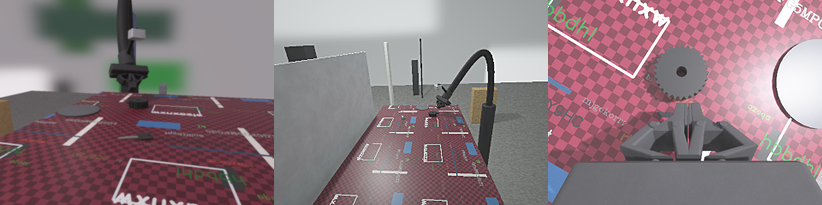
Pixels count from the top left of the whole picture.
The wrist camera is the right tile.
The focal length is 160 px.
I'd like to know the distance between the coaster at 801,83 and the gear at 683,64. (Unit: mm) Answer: around 132mm
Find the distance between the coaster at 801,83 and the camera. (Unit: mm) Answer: around 179mm
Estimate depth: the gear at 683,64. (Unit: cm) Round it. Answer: around 16cm
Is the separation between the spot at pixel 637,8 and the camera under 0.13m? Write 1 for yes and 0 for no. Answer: 0
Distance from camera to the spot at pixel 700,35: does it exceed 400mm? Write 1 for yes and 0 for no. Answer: 0
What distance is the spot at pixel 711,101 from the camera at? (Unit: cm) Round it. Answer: around 18cm
